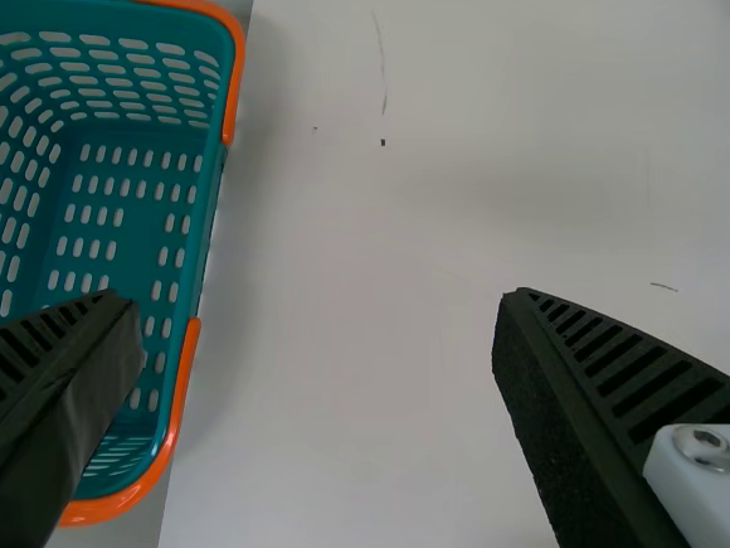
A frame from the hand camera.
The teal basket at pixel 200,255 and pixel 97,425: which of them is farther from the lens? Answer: I'd go with the teal basket at pixel 200,255.
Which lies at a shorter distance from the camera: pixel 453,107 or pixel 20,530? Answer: Closer: pixel 20,530
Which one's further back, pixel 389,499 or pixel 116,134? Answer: It's pixel 116,134.
